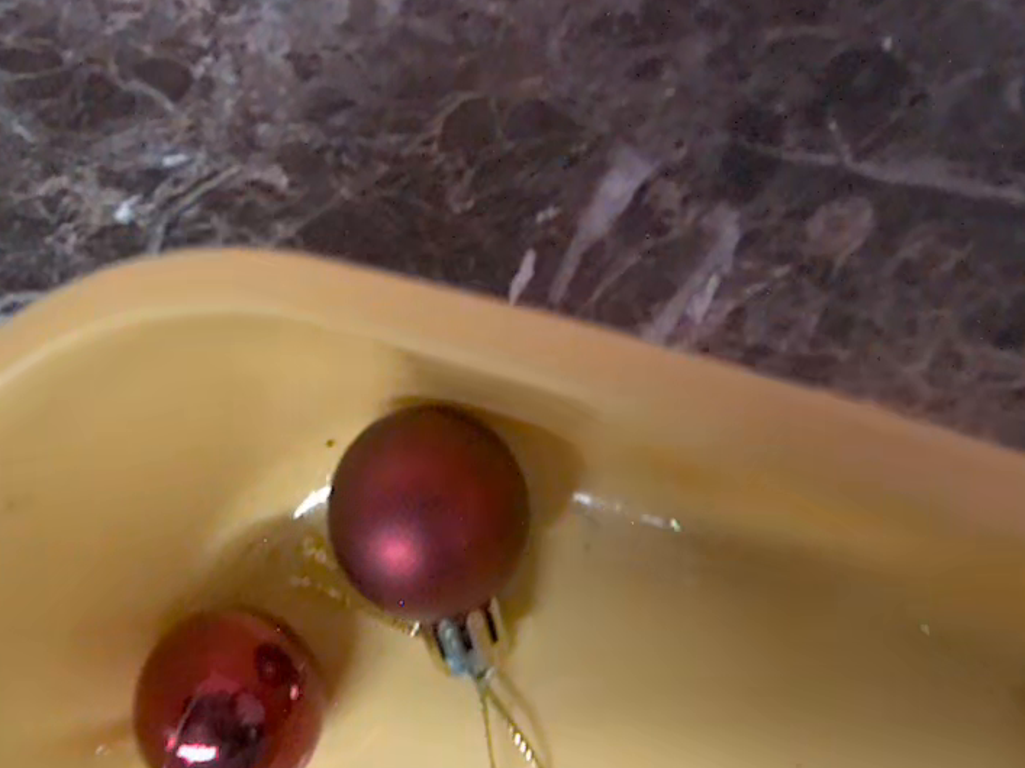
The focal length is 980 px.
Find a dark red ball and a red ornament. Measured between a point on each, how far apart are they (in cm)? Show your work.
Dark red ball: pixel (431, 502), depth ≈ 12.9 cm
Red ornament: pixel (228, 683), depth ≈ 14.1 cm
Difference across the image ≈ 3.9 cm
Depth difference = 14.1 − 12.9 = 1.2 cm
Distance = √(difference across the image² + depth difference²) = √(3.9² + 1.2²) = 4.1 cm
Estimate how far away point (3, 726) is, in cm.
12.9
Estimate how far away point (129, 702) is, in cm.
14.9
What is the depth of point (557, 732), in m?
0.14
